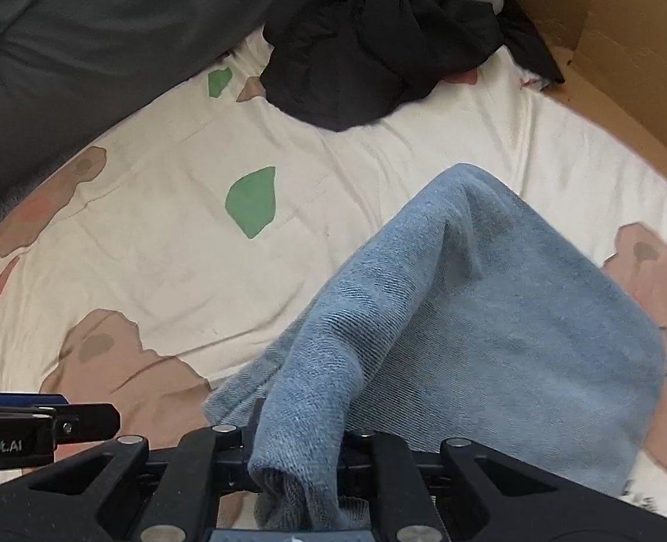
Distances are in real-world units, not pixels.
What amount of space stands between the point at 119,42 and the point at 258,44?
0.172 m

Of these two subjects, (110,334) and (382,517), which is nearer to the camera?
(382,517)

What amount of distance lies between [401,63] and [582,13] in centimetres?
36.3

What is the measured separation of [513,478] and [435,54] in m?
0.427

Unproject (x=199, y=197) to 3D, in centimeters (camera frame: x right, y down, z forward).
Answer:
(-12.6, -7.1, 39.4)

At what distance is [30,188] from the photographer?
44.1 centimetres

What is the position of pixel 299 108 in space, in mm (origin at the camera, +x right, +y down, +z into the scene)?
(-34, -175, 444)

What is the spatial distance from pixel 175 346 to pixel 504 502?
0.975ft

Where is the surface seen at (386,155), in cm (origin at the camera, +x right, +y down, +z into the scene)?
(5.1, -11.1, 40.5)

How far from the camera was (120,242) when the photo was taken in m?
0.378

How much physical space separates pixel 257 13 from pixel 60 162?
0.310 m

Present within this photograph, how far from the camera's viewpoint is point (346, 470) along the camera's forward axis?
9.1 centimetres

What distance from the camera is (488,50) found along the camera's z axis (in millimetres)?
407

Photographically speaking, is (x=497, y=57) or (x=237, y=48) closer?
(x=497, y=57)

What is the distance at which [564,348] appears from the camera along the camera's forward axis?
258 mm

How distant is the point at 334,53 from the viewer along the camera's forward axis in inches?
17.05

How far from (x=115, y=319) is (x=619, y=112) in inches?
26.86

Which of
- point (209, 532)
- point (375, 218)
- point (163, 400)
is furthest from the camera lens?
point (375, 218)

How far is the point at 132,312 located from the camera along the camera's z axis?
1.093ft

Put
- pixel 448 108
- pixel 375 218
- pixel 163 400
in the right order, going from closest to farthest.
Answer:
pixel 163 400 < pixel 375 218 < pixel 448 108

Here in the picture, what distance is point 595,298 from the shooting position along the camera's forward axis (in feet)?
0.888

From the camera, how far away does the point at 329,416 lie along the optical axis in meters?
0.094
